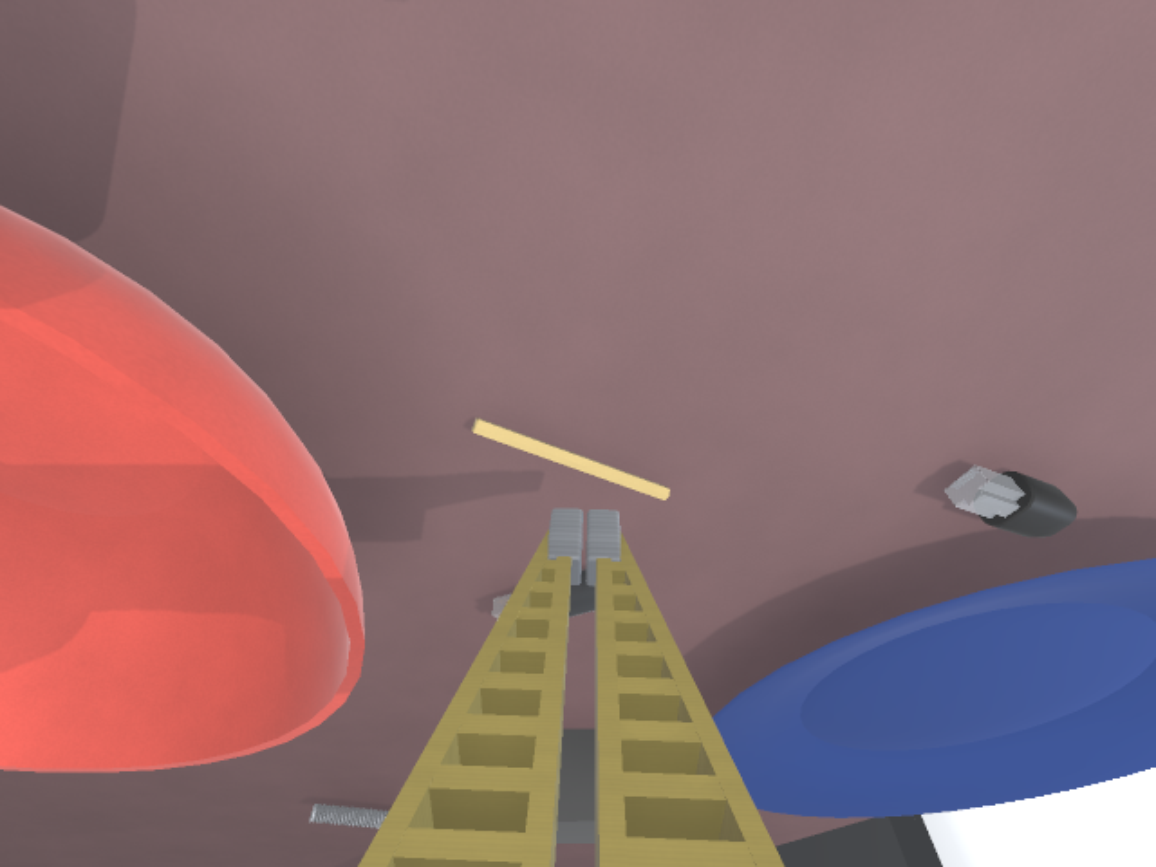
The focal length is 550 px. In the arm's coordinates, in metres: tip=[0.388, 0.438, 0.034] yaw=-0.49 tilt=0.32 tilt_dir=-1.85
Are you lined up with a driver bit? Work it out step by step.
Driver bit: pixel (569, 459)
Going straight down, the gripper lands at: (581, 465)
Offset right in the image ≈ -0.004 m
Offset up in the image ≈ 0.003 m
Image right, in the arm's axes = (cos(yaw), sin(yaw)) = (cos(-0.49), sin(-0.49)) = (0.882, -0.471)
Image up, in the arm's axes = (-sin(yaw), cos(yaw)) = (0.471, 0.882)
Move = offset right · image right + offset up · image up = -0.004 · (0.882, -0.471) + 0.003 · (0.471, 0.882) = (-0.002, 0.005) m
Target = tip + move = (0.388, 0.438) + (-0.002, 0.005) = (0.386, 0.443) m
Length of the move = √((-0.002)² + 0.005²) = 0.005 m
Lined up (within 0.02 m)? 0.005 < 0.02, so yes
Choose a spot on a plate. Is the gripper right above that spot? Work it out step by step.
Plate: pixel (960, 703)
Going straight down, the gripper lands at: (581, 465)
Offset right in the image ≈ 0.190 m
Offset up in the image ≈ -0.171 m
Image right, in the arm's axes = (cos(yaw), sin(yaw)) = (cos(-0.49), sin(-0.49)) = (0.882, -0.471)
Image up, in the arm's axes = (-sin(yaw), cos(yaw)) = (0.471, 0.882)
Move = offset right · image right + offset up · image up = 0.190 · (0.882, -0.471) + (-0.171) · (0.471, 0.882) = (0.087, -0.240) m
Target = tip + move = (0.388, 0.438) + (0.087, -0.240) = (0.475, 0.198) m
Length of the move = √(0.087² + (-0.240)²) = 0.255 m
Lined up (within 0.02 m)? 0.255 ≥ 0.02, so no
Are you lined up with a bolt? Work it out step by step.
Bolt: pixel (347, 815)
Going straight down, the gripper lands at: (581, 465)
Offset right in the image ≈ -0.140 m
Offset up in the image ≈ -0.292 m
Image right, in the arm's axes = (cos(yaw), sin(yaw)) = (cos(-0.49), sin(-0.49)) = (0.882, -0.471)
Image up, in the arm's axes = (-sin(yaw), cos(yaw)) = (0.471, 0.882)
Move = offset right · image right + offset up · image up = -0.140 · (0.882, -0.471) + (-0.292) · (0.471, 0.882) = (-0.261, -0.192) m
Target = tip + move = (0.388, 0.438) + (-0.261, -0.192) = (0.127, 0.246) m
Length of the move = √((-0.261)² + (-0.192)²) = 0.324 m
Lined up (within 0.02 m)? 0.324 ≥ 0.02, so no
